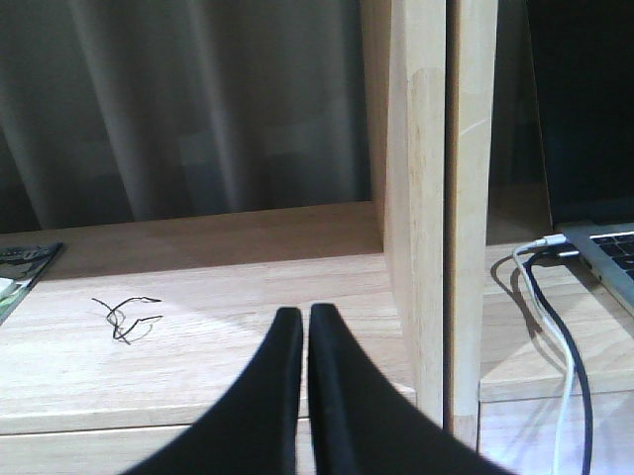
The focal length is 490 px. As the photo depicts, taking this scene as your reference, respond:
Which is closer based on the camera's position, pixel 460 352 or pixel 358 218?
pixel 460 352

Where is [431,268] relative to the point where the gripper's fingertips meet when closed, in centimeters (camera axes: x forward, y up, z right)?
(15.7, 0.1, 7.1)

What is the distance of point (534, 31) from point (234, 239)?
357mm

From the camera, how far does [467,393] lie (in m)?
0.321

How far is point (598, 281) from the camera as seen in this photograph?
1.300 ft

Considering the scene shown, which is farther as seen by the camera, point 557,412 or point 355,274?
point 355,274

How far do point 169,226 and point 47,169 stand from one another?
7.98 inches

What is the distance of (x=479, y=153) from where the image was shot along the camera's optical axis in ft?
0.825

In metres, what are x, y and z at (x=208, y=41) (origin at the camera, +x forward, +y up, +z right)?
(0.582, 0.208, -0.115)

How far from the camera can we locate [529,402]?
1.094 feet

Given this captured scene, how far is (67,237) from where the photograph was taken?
0.591m

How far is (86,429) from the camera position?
0.340 m

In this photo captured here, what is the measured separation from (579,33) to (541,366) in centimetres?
30.5

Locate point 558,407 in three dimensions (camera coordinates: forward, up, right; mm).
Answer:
(329, -126, 167)

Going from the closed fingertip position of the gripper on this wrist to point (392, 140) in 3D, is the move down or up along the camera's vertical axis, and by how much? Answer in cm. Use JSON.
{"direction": "up", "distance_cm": 7.9}

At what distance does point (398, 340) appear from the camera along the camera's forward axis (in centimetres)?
36.6

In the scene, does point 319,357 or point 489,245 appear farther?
point 489,245

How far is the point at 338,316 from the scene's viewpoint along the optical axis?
109mm

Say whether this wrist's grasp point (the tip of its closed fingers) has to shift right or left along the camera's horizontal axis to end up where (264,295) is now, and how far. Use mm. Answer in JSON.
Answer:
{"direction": "left", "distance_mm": 36}

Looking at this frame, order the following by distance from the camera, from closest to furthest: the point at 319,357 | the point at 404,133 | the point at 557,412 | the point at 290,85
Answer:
the point at 319,357 < the point at 404,133 < the point at 557,412 < the point at 290,85

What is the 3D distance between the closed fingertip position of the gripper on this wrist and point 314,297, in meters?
0.300

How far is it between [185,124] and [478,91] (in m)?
0.459

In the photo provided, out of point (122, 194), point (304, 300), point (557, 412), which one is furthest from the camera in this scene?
point (122, 194)

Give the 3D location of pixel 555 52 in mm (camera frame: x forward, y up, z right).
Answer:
(453, 150, 228)

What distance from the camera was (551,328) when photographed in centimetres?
35.8

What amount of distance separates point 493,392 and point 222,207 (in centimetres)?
43.1

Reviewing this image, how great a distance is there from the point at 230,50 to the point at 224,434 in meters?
0.575
